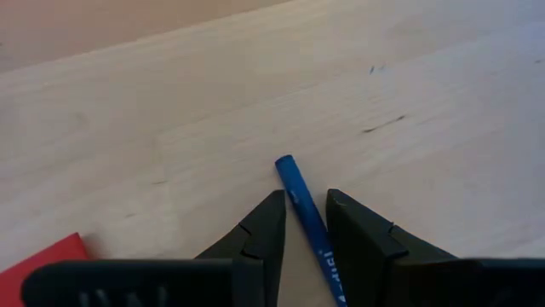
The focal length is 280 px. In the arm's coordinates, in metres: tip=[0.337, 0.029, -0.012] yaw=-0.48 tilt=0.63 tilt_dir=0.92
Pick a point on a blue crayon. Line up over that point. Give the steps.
Blue crayon: pixel (302, 205)
Going straight down, the gripper lands at: (300, 204)
Error right in the picture ≈ -0.001 m
Error up in the picture ≈ 0.000 m
Picture right, in the arm's axes = (cos(yaw), sin(yaw)) = (cos(-0.48), sin(-0.48)) = (0.887, -0.462)
Picture up, in the arm's axes = (-sin(yaw), cos(yaw)) = (0.462, 0.887)
Move = error right · picture right + error up · picture up = -0.001 · (0.887, -0.462) + 0.000 · (0.462, 0.887) = (-0.001, 0.000) m
New position = tip + move = (0.337, 0.029) + (-0.001, 0.000) = (0.336, 0.029) m
Length of the move = √((-0.001)² + 0.000²) = 0.001 m
Lined up to begin with (within 0.02 m)? 0.001 < 0.02, so yes
